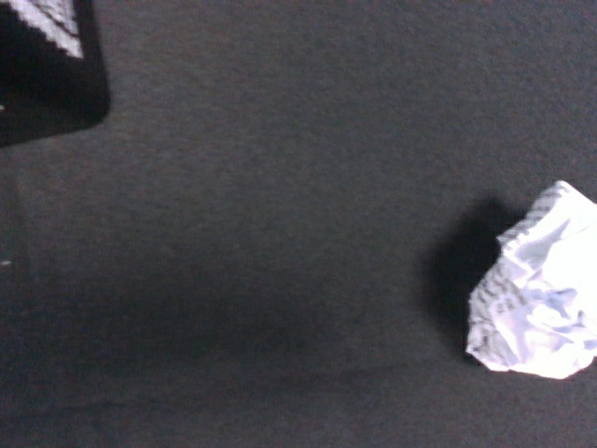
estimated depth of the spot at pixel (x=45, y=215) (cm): 21
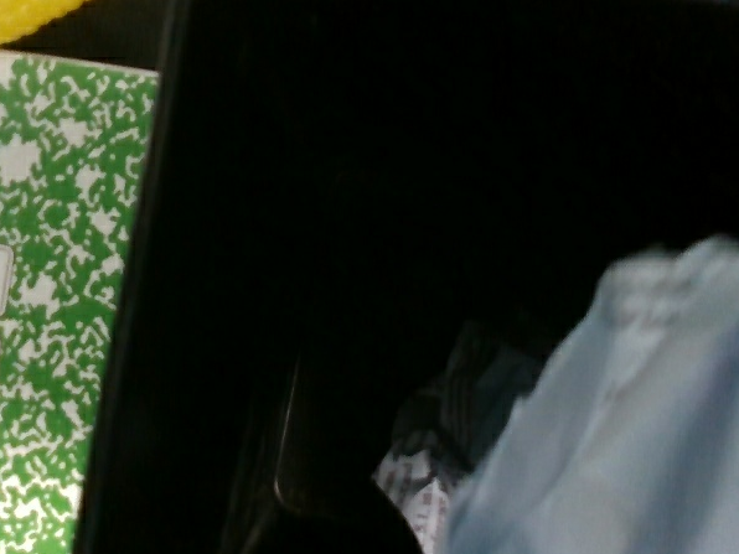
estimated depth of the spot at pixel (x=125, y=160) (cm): 19
